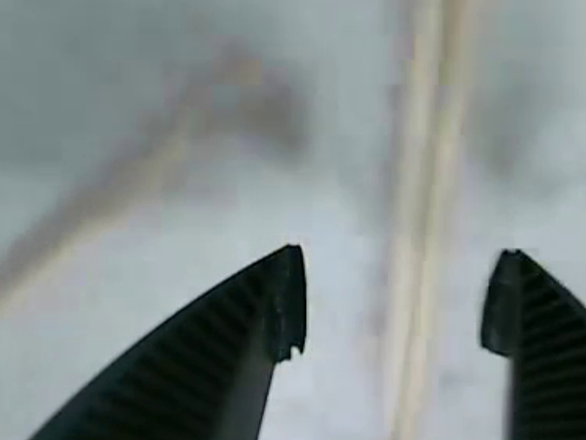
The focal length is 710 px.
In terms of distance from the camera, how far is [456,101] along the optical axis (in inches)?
5.35

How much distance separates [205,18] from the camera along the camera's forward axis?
0.430 feet

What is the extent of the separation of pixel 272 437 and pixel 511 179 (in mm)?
86

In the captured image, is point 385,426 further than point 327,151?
Yes

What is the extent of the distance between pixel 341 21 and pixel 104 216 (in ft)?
0.21

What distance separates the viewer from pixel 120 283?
0.16 metres

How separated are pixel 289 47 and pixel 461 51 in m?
0.03

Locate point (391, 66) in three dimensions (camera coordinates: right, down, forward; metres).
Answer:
(0.019, -0.029, 0.133)

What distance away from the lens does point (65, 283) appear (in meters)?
0.16

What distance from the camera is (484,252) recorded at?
152 mm

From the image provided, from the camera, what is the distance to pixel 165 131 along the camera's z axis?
14.2cm

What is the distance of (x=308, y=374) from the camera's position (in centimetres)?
17.0

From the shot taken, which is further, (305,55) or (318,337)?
(318,337)

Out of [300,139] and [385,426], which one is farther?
[385,426]

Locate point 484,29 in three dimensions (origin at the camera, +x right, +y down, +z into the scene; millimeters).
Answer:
(35, -35, 128)

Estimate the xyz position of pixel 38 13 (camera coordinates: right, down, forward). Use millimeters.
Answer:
(-47, -38, 133)

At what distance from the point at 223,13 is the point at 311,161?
0.03 metres

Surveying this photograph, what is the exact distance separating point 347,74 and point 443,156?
26mm

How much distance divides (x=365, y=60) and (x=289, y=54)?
14 millimetres

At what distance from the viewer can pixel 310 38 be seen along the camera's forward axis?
132 mm

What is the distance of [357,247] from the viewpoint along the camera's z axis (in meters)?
0.15
